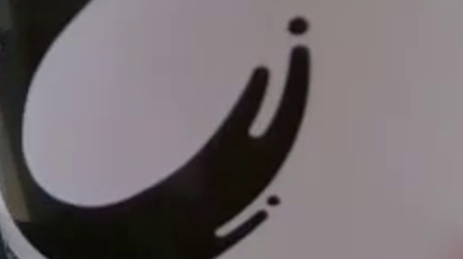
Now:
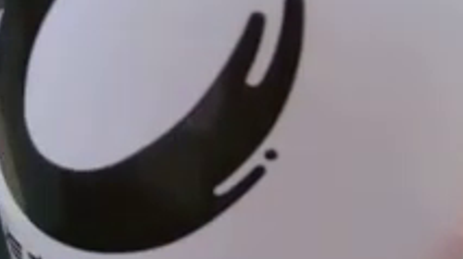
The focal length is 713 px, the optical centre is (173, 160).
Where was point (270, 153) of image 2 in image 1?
moved
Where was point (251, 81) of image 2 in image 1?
moved
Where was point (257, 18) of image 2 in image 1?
moved
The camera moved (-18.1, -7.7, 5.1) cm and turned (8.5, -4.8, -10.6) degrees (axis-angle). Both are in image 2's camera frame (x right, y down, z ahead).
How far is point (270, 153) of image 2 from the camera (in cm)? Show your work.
In image 1: it moved, so can't triangulate
Estimated depth: about 5.9 cm
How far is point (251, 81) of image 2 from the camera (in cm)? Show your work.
In image 1: it moved, so can't triangulate
Estimated depth: about 5.6 cm
